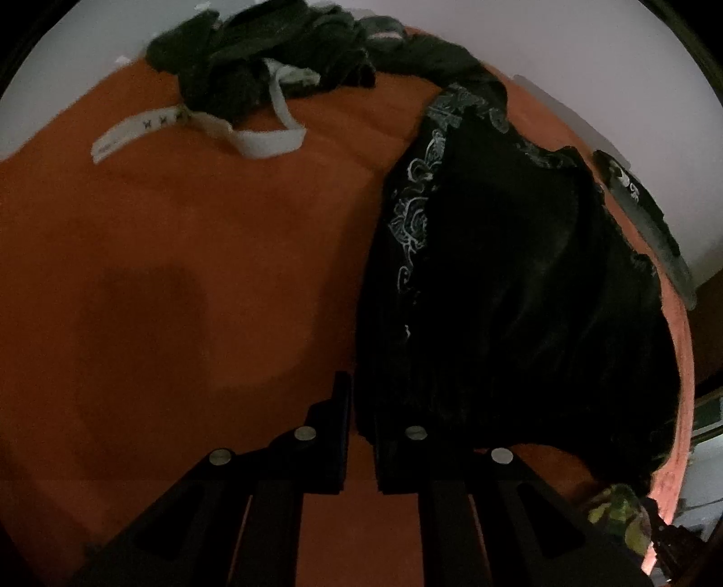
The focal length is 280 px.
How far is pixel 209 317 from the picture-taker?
143 mm

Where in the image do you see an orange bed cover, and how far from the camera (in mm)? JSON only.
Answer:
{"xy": [180, 270], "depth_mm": 149}

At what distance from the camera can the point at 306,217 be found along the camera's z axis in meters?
0.184

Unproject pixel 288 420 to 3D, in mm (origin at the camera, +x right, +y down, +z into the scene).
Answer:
(-36, 58, 133)

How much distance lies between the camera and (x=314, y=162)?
21.0 centimetres

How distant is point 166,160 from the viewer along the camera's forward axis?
7.12 inches

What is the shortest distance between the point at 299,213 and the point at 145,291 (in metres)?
0.116

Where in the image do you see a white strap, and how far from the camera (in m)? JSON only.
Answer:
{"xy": [234, 135], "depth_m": 0.187}

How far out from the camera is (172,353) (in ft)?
0.428

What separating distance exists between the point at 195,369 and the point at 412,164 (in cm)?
22.6

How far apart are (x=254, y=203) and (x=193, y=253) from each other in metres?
0.056

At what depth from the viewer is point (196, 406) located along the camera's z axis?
0.406 feet

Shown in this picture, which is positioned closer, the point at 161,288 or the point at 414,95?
the point at 161,288

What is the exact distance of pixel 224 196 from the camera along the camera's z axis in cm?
17.8

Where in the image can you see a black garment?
(520,294)

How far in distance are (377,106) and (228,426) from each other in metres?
0.350

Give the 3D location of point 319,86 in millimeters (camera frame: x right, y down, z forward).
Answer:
(-46, -265, 259)

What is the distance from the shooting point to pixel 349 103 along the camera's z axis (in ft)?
0.873

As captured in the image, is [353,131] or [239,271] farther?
[353,131]
